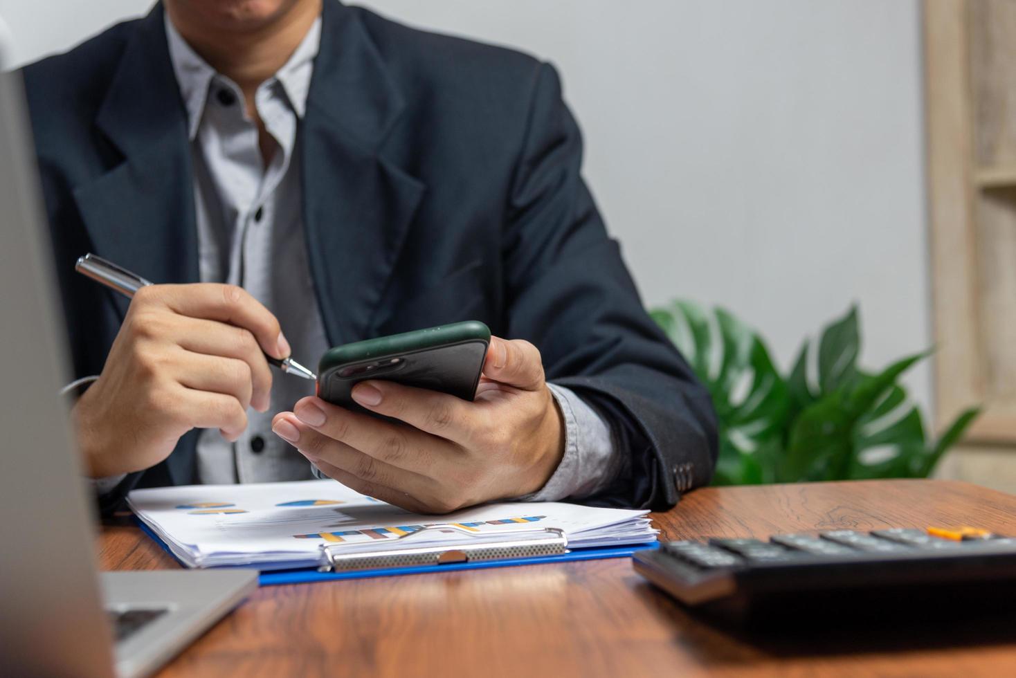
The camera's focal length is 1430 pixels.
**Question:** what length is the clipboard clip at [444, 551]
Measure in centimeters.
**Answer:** 11.0 cm.

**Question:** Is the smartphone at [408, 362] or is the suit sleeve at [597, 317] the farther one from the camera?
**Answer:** The suit sleeve.

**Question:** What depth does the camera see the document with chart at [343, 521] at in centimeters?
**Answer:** 71.9 cm.

